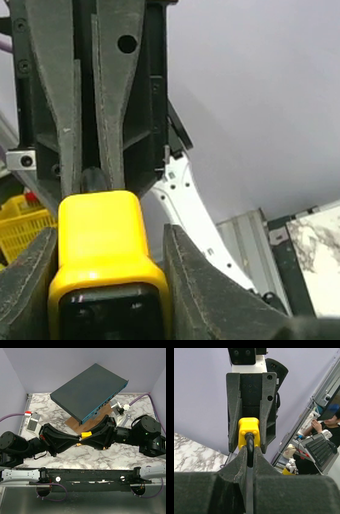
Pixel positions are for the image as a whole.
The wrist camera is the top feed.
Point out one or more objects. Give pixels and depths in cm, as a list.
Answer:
- yellow padlock (104, 282): 11.0 cm

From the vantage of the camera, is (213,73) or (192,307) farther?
(213,73)

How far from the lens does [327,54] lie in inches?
27.24

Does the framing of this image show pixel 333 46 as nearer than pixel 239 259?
Yes

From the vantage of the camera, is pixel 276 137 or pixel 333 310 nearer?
pixel 333 310

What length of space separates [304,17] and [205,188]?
319 mm

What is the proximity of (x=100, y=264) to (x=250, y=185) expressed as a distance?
734 mm

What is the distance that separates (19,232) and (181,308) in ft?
6.36

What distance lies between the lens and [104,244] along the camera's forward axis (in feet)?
0.39

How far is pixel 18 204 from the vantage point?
2155mm

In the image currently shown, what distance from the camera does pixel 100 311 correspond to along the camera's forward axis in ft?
0.36

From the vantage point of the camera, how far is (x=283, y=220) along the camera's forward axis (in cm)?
84.1

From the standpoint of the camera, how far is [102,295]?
0.11 metres

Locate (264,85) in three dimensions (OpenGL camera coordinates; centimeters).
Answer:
(13.8, 12.4, -71.7)

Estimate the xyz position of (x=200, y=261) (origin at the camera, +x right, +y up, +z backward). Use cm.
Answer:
(0.7, -2.2, -11.2)

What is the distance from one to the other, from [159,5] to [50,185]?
0.317ft

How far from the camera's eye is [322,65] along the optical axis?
0.70 m

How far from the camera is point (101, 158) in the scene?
0.17 metres
